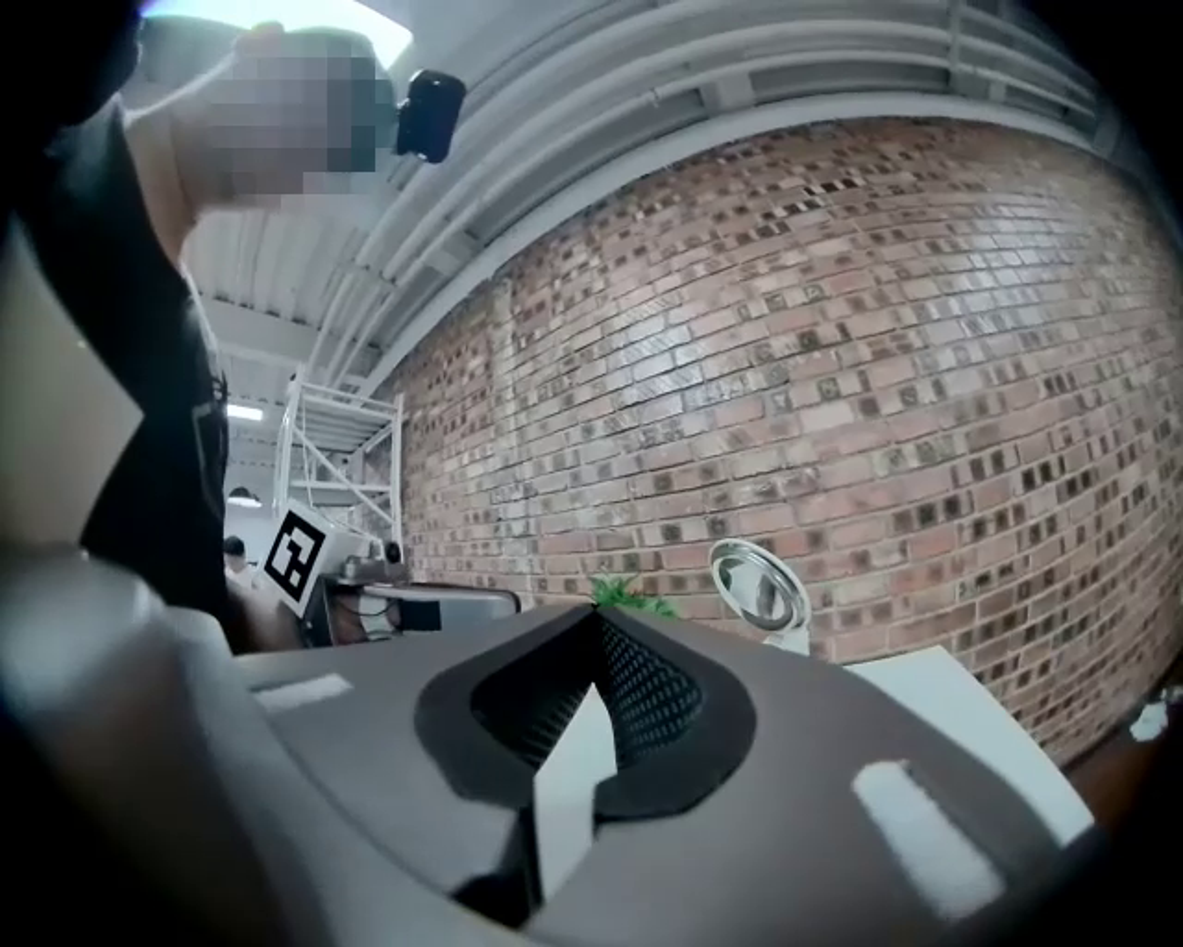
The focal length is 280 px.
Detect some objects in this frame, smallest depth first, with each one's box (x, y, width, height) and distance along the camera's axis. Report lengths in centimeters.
1. round silver mirror: [710, 538, 101, 95], 28.3 cm
2. green plant: [592, 575, 86, 43], 56.4 cm

